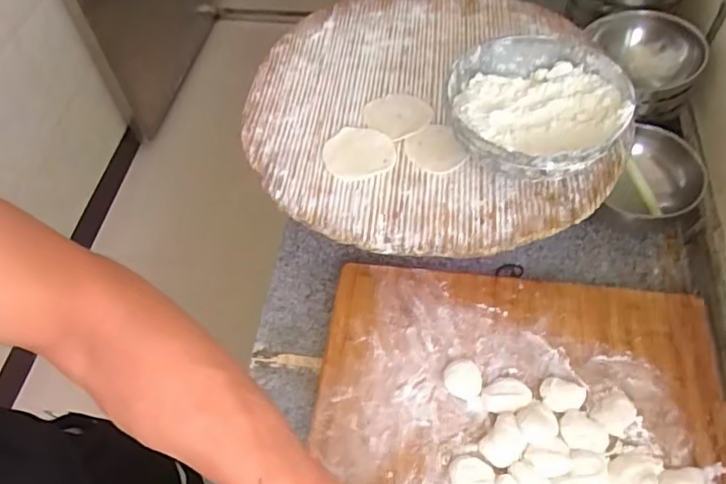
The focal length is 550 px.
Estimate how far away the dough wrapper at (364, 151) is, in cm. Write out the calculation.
Endpoints: (322, 154), (397, 154)
Physical span ≈ 8.0 cm
Span in pixels = 397 - 322 = 75 px
Distance from the camera = focal length · physical span / span in pixels = 550 · 8.0 / 75 = 58.7 cm
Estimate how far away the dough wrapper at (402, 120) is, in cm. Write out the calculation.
Endpoints: (362, 116), (433, 116)
Physical span ≈ 8.0 cm
Span in pixels = 433 - 362 = 71 px
Distance from the camera = focal length · physical span / span in pixels = 550 · 8.0 / 71 = 62.0 cm
